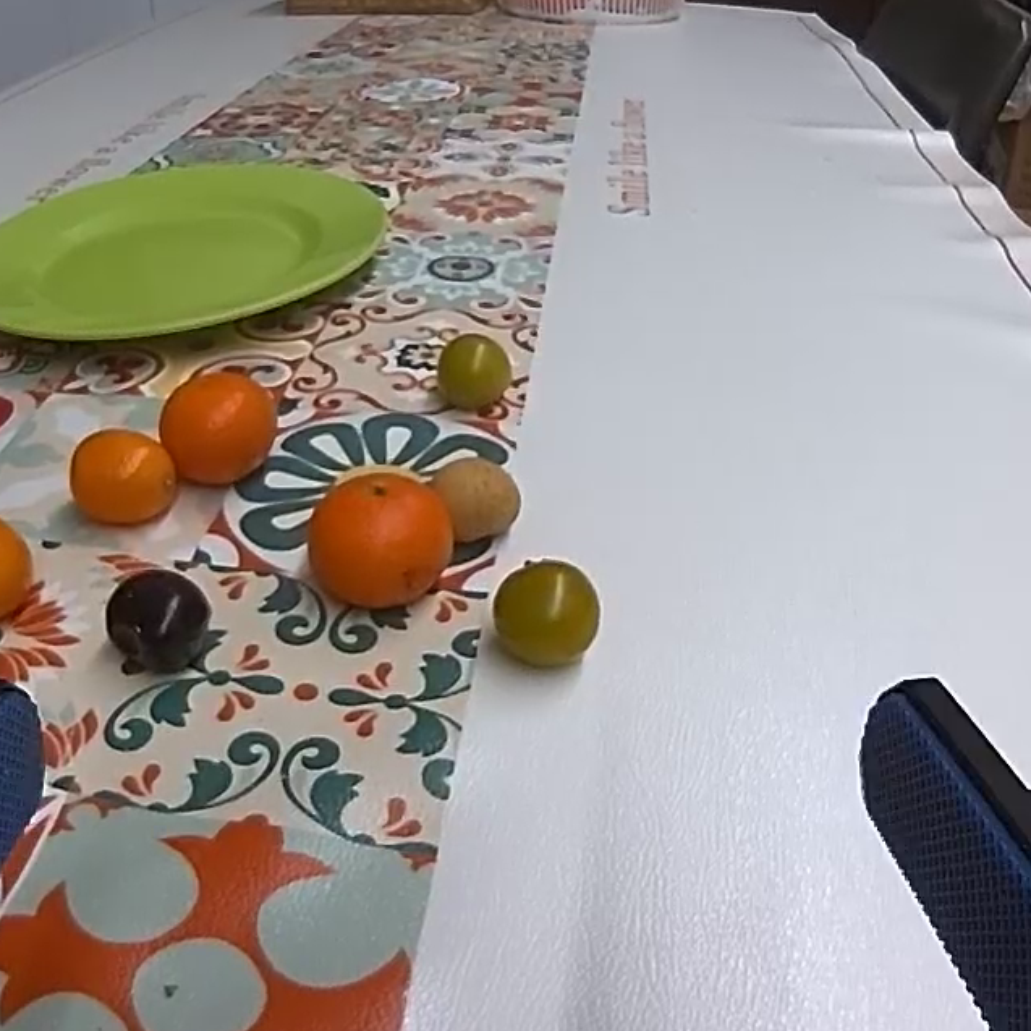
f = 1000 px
the orange @ (x=379, y=539), width
(in millimeters) Tell me briefly. Best guess: 40 millimetres.
What depth would a depth sensor at the camera report for the orange @ (x=379, y=539), in millimeters? Tell me briefly. 265 millimetres, roughly.
Depth reading at the green plate, in millimeters? Answer in a sentence. Its depth is about 500 millimetres.
